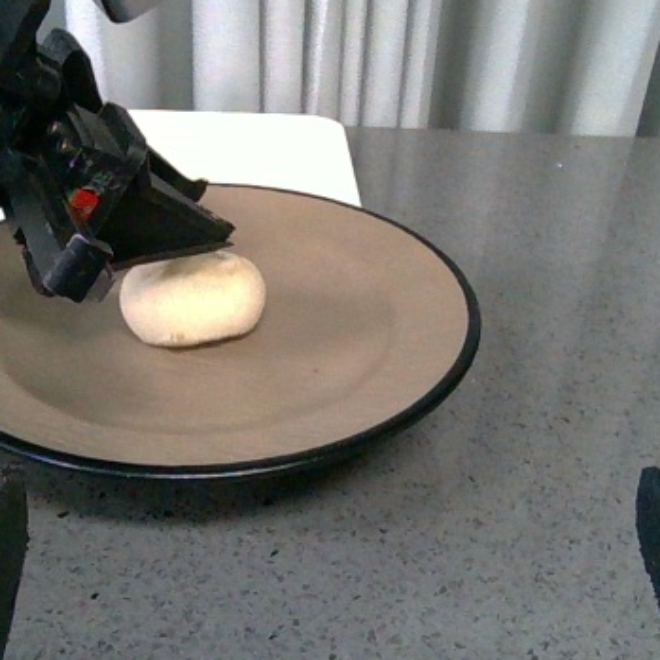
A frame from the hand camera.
The left/right gap between the gripper fingers and the plate @ x=364, y=339 measures 3.7 cm to the right.
Along the tool axis, the plate @ x=364, y=339 sits beyond the tool tip by 18.9 cm.
